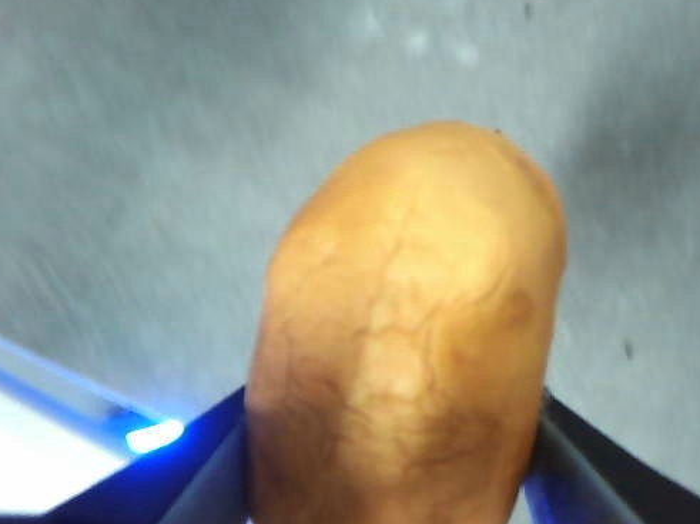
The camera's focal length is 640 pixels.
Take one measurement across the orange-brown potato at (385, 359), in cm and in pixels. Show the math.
Actual size ≈ 4.7 cm
Edge pixels: (258, 338), (541, 386)
Size in the image = √((541 - 258)² + (386 - 338)²) = 287 px
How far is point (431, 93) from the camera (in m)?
0.319
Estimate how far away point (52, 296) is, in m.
0.335
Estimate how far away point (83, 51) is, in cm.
33.4
